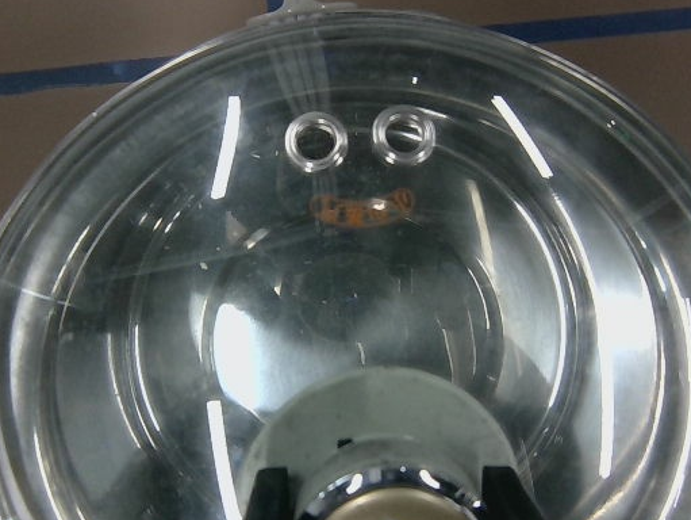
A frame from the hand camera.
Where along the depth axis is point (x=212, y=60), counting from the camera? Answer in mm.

Looking through the camera, point (x=212, y=60) is about 178 millimetres away.

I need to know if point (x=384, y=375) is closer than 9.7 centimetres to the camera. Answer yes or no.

No

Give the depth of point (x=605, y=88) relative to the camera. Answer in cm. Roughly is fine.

Point (x=605, y=88) sits 17 centimetres from the camera.

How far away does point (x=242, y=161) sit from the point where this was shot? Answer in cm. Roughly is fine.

In this image, the depth of point (x=242, y=161) is roughly 20 centimetres.

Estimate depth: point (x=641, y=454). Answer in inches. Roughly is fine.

The distance between the lens and point (x=641, y=454) is 8 inches.

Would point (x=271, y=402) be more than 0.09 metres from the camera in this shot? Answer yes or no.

Yes

